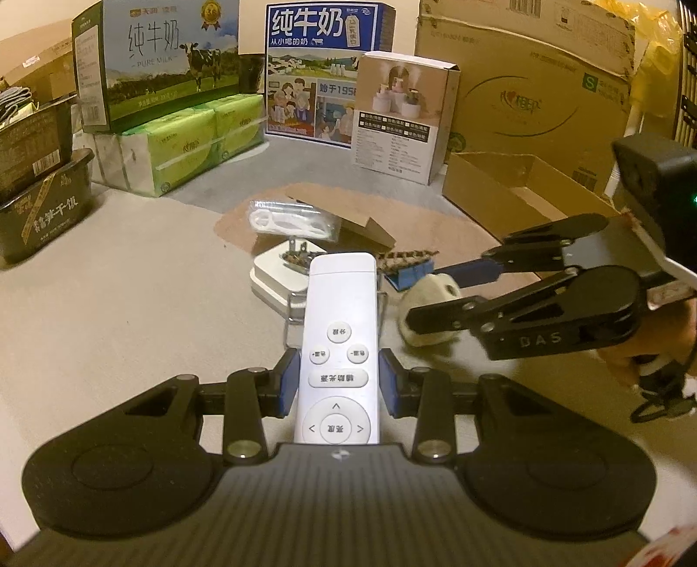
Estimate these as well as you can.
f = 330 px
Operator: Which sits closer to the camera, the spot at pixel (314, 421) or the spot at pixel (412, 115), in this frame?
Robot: The spot at pixel (314, 421).
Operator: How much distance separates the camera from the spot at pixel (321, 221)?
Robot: About 27.5 cm.
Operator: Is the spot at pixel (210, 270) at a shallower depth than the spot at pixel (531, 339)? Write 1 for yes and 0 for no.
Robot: 0
